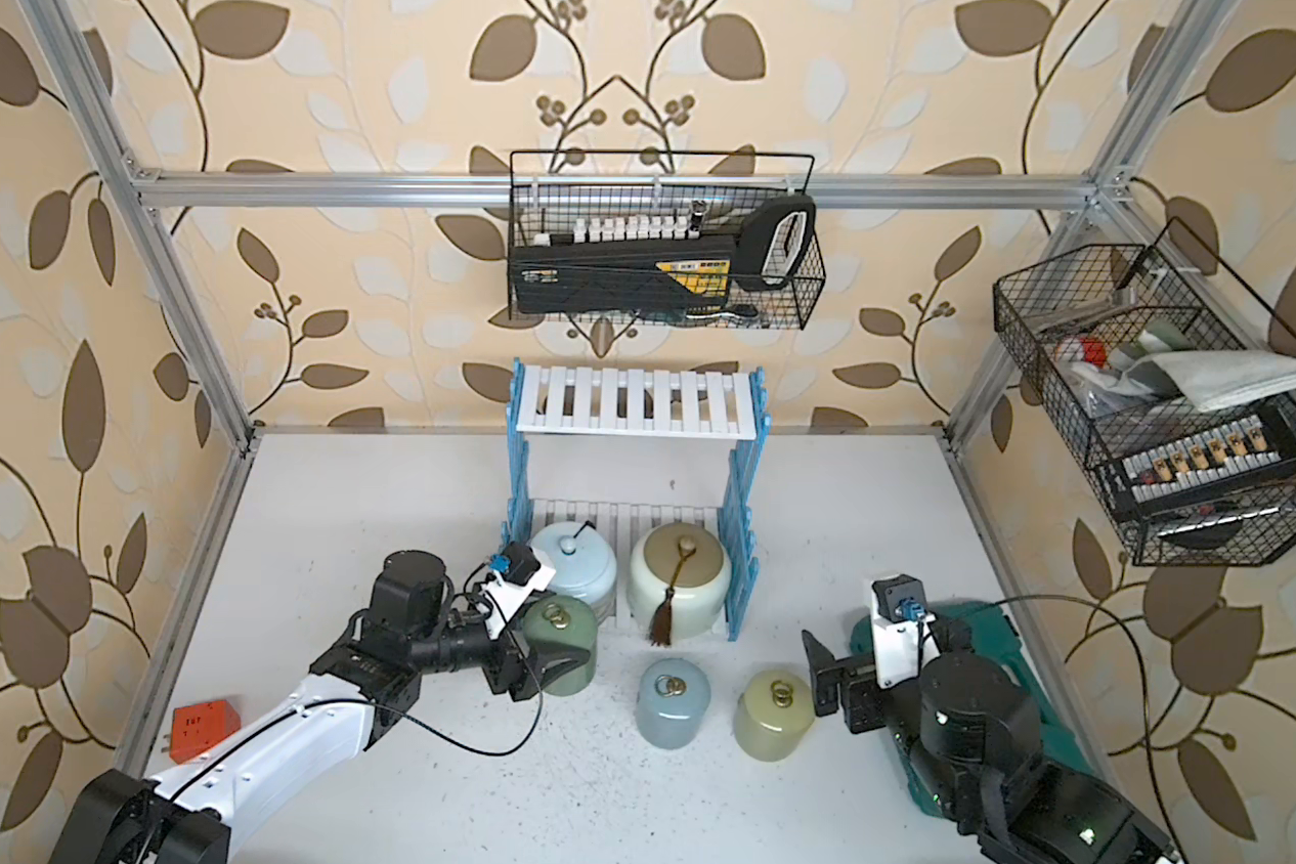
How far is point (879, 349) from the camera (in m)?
1.139
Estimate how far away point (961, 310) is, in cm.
108.8
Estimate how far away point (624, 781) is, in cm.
87.4
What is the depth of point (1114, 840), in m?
0.484
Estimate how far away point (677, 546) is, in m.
0.919
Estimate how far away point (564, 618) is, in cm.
78.7
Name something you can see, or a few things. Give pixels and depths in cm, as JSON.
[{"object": "blue tea canister", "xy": [673, 694], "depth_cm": 84.5}, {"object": "yellow-green tea canister", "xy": [775, 709], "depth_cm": 83.8}, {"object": "black yellow tool box", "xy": [599, 273], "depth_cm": 84.3}, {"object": "cream jar with tassel", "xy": [680, 574], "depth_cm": 90.7}]
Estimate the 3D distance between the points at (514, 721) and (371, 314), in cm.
60.7
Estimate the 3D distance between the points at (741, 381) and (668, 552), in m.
0.223
